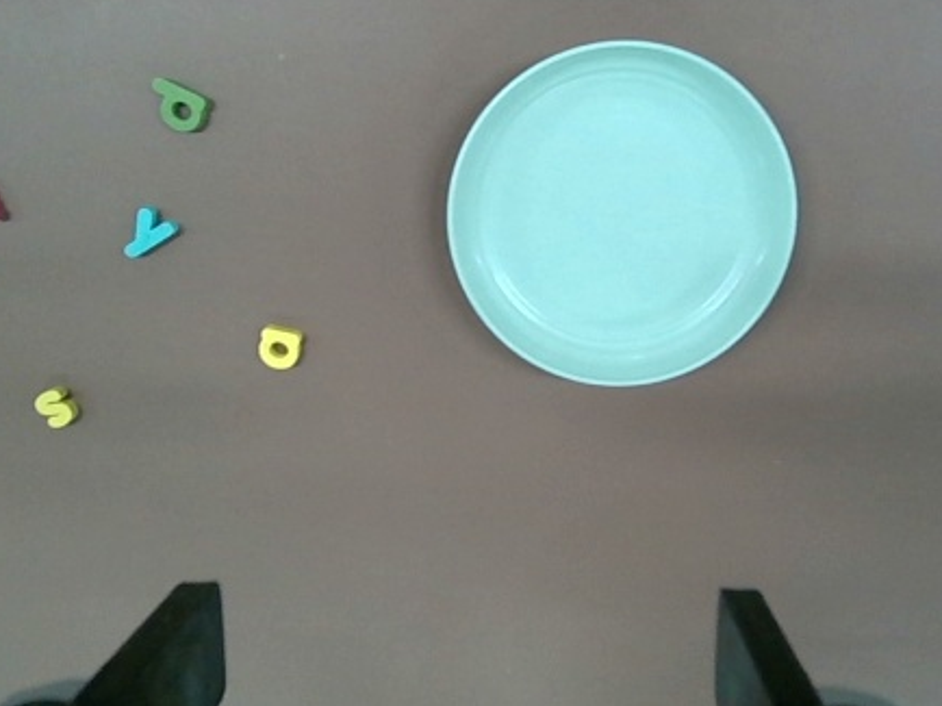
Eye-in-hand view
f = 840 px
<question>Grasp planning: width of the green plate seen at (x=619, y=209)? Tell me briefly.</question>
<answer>Approximately 0.198 m.</answer>
